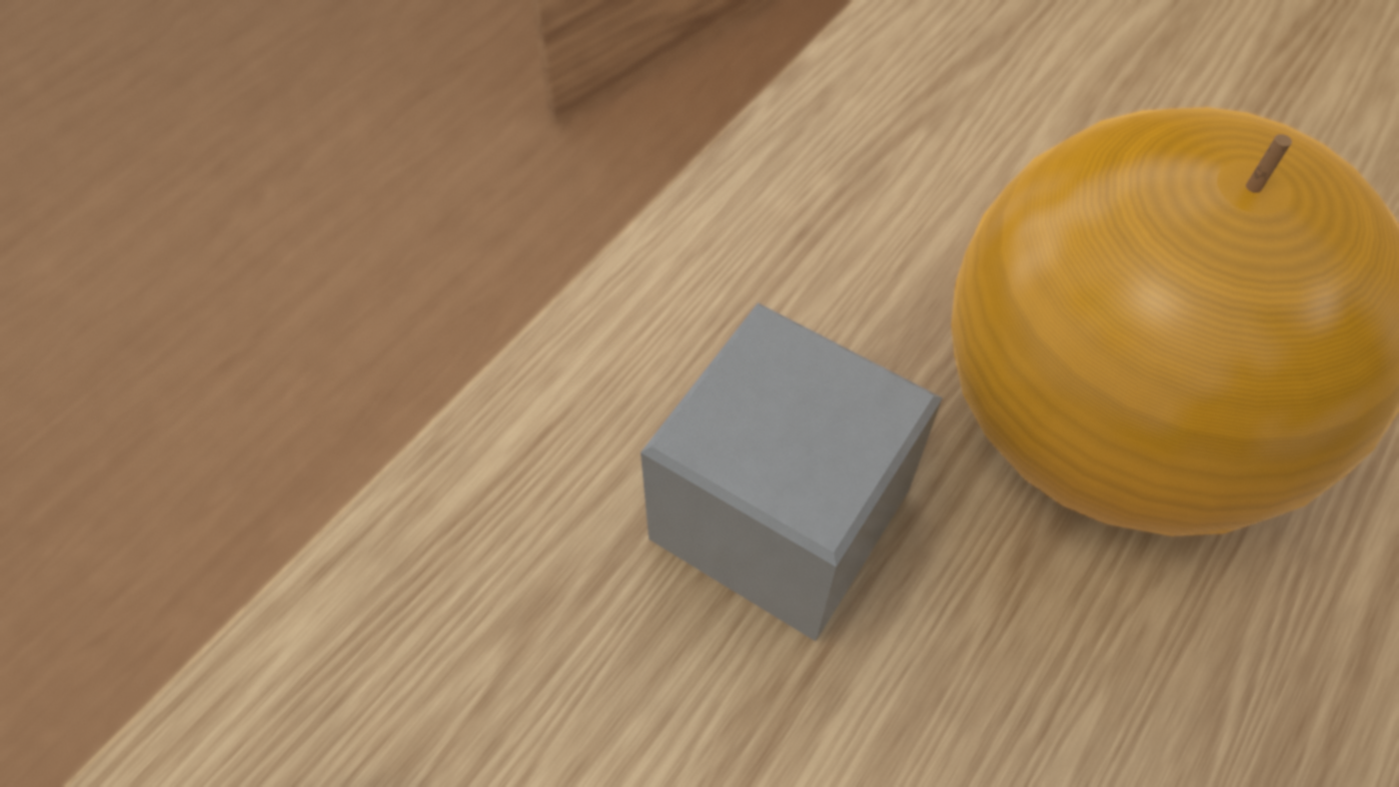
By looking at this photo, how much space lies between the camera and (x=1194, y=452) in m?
0.171

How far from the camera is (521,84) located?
4.381 ft

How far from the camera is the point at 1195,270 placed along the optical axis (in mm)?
166

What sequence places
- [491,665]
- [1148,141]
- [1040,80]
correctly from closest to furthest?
1. [1148,141]
2. [491,665]
3. [1040,80]

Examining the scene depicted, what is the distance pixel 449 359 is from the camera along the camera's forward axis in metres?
1.116

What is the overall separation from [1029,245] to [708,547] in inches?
3.10

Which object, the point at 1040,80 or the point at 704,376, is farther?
the point at 1040,80

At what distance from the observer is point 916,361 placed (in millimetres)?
241

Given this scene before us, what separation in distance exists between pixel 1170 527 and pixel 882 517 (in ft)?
0.164

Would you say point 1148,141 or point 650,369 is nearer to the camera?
point 1148,141

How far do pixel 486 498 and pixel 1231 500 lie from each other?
140 mm

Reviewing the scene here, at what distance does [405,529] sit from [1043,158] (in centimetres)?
14.3

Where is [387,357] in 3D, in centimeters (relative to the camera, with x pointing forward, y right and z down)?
(111.8, -32.4, -3.8)

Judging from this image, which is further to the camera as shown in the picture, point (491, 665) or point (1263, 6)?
point (1263, 6)

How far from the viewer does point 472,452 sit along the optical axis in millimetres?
229

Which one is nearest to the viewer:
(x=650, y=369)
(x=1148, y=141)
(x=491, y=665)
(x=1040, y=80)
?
(x=1148, y=141)

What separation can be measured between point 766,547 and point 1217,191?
0.093 metres

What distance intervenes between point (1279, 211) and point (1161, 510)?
52 mm

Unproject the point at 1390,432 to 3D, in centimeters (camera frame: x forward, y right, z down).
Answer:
(23.1, 14.8, 0.8)

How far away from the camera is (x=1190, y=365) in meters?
0.166

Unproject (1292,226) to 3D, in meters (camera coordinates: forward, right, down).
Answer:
(0.167, 0.092, -0.026)

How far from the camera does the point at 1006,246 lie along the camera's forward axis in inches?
7.38

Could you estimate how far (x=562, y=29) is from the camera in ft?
3.921
